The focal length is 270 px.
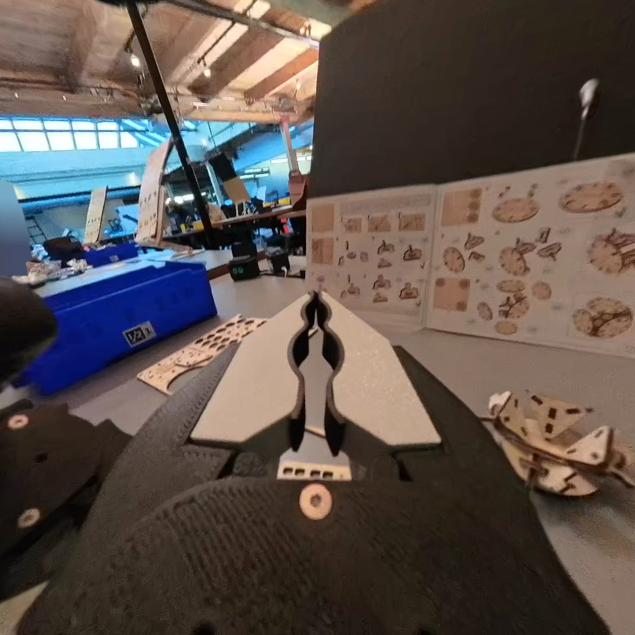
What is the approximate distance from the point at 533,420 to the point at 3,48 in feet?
21.155

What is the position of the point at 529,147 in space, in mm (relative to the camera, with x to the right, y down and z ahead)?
(215, -173, 271)

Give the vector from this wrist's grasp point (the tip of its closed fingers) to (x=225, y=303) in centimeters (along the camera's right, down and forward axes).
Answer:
(-20.0, -1.6, 42.8)

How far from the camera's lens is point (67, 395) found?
0.359 metres

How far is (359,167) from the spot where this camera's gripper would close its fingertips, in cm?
32.2

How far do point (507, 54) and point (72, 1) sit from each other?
5451 mm

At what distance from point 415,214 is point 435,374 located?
18.8cm

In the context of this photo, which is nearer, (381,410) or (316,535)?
(316,535)

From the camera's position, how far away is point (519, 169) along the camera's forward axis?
276 millimetres

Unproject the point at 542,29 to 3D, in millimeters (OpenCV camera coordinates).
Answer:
(219, -280, 259)

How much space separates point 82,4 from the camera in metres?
3.217

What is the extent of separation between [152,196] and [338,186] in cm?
109.1

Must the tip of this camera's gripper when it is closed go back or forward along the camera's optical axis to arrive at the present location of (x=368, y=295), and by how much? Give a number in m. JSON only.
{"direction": "forward", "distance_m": 0.211}

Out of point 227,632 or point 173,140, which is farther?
point 173,140

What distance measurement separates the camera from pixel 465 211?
292 mm

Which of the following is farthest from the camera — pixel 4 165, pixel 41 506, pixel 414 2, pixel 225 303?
pixel 4 165

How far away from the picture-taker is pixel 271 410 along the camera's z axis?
7.2cm

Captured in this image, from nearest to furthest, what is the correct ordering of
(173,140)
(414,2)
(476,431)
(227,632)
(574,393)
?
1. (227,632)
2. (476,431)
3. (574,393)
4. (414,2)
5. (173,140)

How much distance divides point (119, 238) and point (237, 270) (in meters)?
5.319

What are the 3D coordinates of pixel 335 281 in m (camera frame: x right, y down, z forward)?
(0.026, -0.053, 0.387)

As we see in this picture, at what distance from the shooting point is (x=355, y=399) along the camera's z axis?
7.5 cm

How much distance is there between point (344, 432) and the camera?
0.234ft

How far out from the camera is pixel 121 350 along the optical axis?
0.416 m

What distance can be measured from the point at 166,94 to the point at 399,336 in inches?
70.01

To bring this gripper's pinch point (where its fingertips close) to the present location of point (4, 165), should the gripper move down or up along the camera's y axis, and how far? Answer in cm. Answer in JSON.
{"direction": "up", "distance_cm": 266.5}

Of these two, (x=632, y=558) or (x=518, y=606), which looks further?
(x=632, y=558)

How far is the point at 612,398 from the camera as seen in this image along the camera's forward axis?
0.653ft
